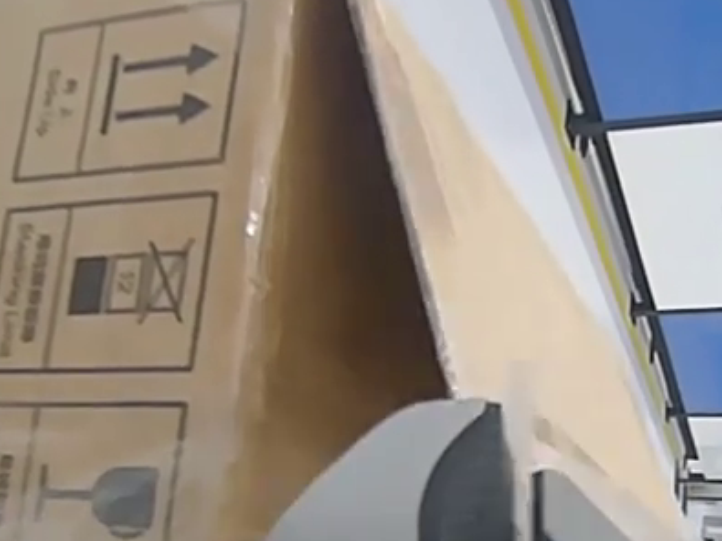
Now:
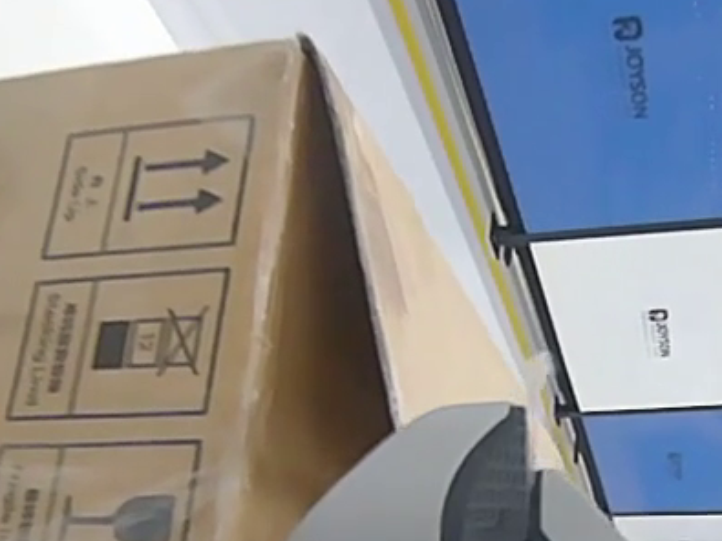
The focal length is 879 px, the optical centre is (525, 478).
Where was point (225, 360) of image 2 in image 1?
[213, 305]
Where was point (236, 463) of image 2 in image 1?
[226, 429]
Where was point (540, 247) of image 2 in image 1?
[617, 136]
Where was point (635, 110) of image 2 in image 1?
out of view
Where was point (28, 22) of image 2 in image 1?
out of view
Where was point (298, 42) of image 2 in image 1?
out of view
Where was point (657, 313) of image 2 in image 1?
out of view
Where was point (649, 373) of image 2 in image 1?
out of view
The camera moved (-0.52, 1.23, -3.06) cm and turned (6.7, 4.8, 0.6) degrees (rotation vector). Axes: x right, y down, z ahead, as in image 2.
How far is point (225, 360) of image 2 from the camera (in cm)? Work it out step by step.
In image 1: (213, 305)
Lens distortion: small
With the camera's turn undone = (213, 305) rotated by (-6.7, -4.8, -0.6) degrees = (132, 410)
Parallax in x = 132 - 225 = -93 px
Pixels from centre = 132 - 525 = -393 px
Depth = (focal length · move right - pixels from centre · move ahead) / parallax = (879 · (-0.52) - (-393) · (-3.06)) / (-93) = (-457.08 - 1202.58) / (-93) = -1659.66 / (-93) = 17.8 cm
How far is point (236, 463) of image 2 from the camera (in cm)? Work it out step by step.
In image 1: (226, 429)
Lens distortion: small
With the camera's turn undone = (226, 429) rotated by (-6.7, -4.8, -0.6) degrees = (141, 536)
Parallax in x = 141 - 236 = -95 px
Pixels from centre = 141 - 525 = -384 px
Depth = (focal length · move right - pixels from centre · move ahead) / parallax = (879 · (-0.52) - (-384) · (-3.06)) / (-95) = (-457.08 - 1175.04) / (-95) = -1632.12 / (-95) = 17.2 cm
